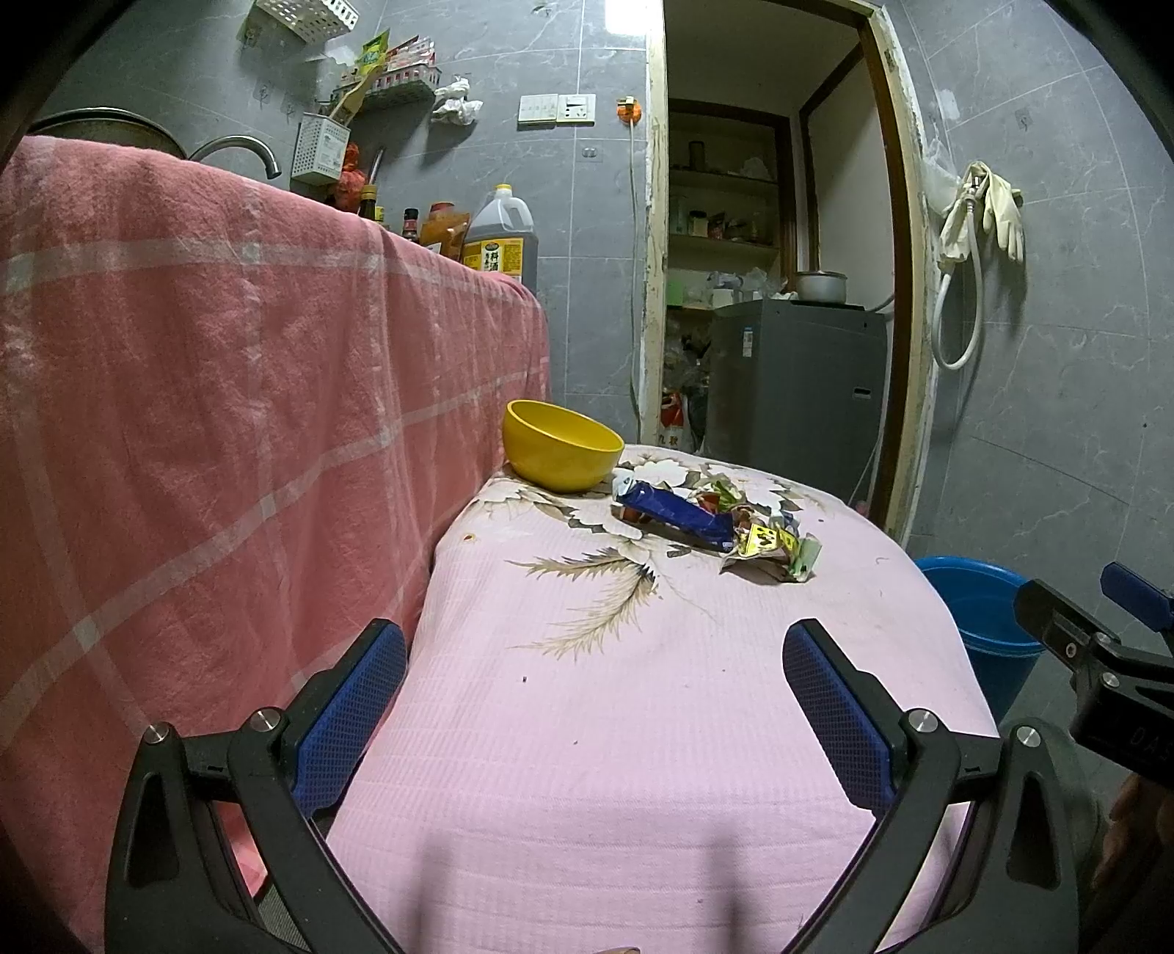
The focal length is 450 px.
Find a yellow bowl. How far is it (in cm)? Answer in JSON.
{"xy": [564, 452], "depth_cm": 44.3}
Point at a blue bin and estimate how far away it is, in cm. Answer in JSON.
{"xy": [960, 584], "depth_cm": 51.3}
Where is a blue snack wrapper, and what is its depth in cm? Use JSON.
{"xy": [662, 505], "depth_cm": 40.7}
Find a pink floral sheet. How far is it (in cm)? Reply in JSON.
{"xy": [596, 759], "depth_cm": 17.4}
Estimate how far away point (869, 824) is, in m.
0.125
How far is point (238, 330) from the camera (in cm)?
12.4
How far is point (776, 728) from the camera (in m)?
0.188
